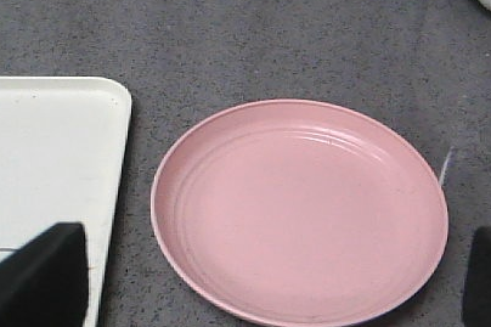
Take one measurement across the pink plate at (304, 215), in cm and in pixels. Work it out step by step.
True span ≈ 19.3 cm
Edge pixels: (152, 215), (446, 215)
Span in the image = 446 − 152 = 294 px
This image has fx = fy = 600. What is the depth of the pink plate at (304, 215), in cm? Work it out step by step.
Distance = focal length × true span / span in the image = 600 × 19.3 / 294 = 39.4 cm
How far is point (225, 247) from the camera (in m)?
0.397
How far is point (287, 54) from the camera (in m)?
0.582
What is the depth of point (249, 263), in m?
0.389
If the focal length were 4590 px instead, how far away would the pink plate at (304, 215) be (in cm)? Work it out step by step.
Distance = focal length × true span / span in the image = 4590 × 19.3 / 294 = 301.3 cm
